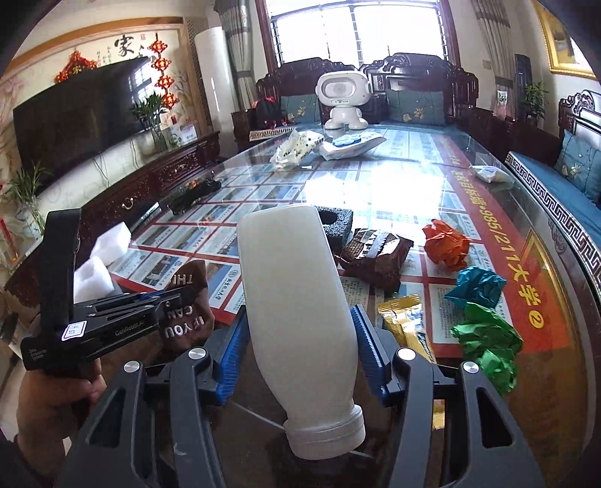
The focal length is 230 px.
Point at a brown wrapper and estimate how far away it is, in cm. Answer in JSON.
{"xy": [375, 253], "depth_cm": 22.5}
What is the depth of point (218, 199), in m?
0.475
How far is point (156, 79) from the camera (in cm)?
151.6
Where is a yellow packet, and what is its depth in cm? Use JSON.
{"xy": [406, 322], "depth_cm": 16.2}
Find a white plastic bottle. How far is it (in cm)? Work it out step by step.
Pixel: (296, 300)
Edge pixels: (252, 345), (353, 320)
Span in the image = √((353 - 252)² + (345 - 320)²) = 104 px
Physical span ≈ 4.6 cm
Distance = focal length × physical span / span in the image = 230 × 4.6 / 104 = 10.2 cm
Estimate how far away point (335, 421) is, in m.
0.082
